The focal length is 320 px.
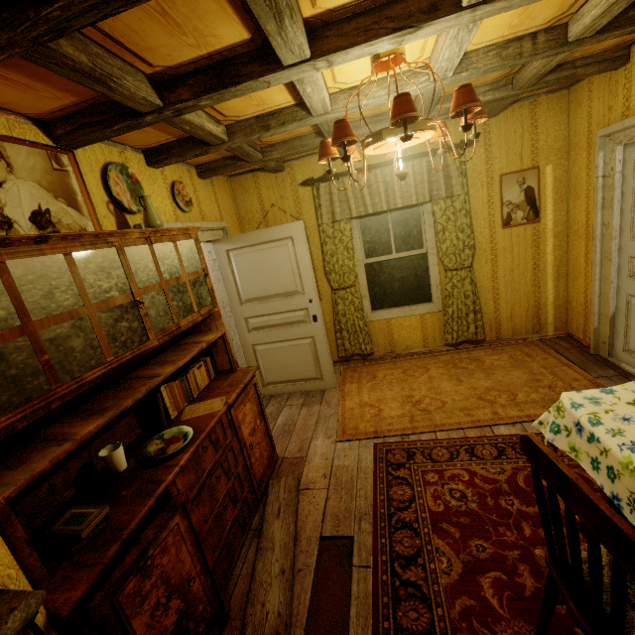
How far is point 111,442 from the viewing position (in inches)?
74.7

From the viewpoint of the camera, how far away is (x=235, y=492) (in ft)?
7.41

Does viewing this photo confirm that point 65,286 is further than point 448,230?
No

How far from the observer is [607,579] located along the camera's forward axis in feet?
3.71

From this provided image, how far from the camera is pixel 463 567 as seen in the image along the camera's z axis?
1810 millimetres

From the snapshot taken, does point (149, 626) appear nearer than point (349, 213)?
Yes

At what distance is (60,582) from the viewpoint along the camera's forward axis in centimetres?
117

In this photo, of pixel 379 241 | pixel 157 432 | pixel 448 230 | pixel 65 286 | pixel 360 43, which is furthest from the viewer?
pixel 379 241

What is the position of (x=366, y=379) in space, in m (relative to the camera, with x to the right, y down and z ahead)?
(0.64, 0.81, 4.15)

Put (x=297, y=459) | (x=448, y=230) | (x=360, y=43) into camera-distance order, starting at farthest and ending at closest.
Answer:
(x=448, y=230)
(x=297, y=459)
(x=360, y=43)

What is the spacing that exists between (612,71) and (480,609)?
4302mm

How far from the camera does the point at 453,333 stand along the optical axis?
14.2 feet

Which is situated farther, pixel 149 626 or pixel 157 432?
pixel 157 432

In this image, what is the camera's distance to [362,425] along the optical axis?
10.6 feet

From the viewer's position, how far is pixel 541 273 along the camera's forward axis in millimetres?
4051

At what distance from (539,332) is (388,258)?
7.39 ft

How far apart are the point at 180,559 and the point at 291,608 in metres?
0.74

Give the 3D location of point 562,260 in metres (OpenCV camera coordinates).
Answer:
(3.06, -0.71, 3.97)

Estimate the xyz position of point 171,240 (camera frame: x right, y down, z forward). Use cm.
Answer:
(-99, -52, 216)

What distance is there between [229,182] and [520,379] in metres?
4.32

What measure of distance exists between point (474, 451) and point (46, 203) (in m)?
3.44

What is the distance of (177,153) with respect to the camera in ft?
8.73

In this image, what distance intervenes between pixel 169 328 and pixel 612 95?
14.1 feet
